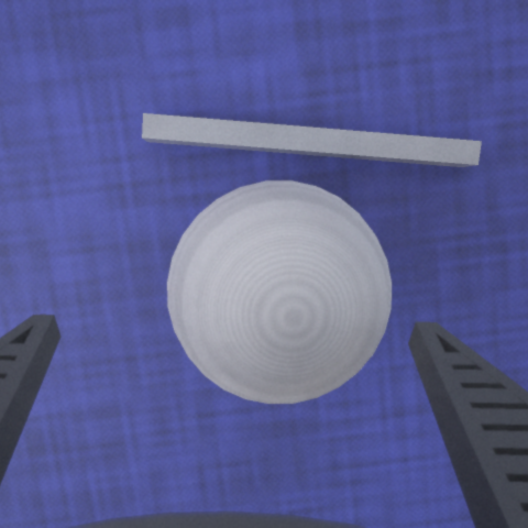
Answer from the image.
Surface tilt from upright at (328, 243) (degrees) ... 54
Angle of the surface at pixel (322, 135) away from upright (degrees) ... 90
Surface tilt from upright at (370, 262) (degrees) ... 41
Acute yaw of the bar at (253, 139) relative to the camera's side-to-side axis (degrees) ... 5
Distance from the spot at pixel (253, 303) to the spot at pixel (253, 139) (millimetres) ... 71
